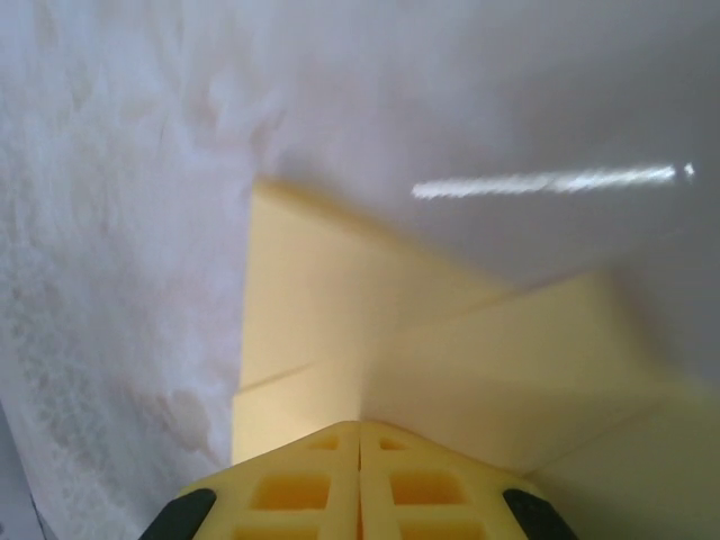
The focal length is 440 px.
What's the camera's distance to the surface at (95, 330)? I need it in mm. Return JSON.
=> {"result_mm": 199}
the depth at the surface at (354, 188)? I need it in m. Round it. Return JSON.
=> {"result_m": 0.08}
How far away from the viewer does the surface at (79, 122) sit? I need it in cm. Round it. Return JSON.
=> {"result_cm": 15}
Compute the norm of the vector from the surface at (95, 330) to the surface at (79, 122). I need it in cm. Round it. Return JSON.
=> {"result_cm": 9}
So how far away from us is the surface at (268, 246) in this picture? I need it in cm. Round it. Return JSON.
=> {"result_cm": 10}
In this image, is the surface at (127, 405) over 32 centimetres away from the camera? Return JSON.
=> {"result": false}
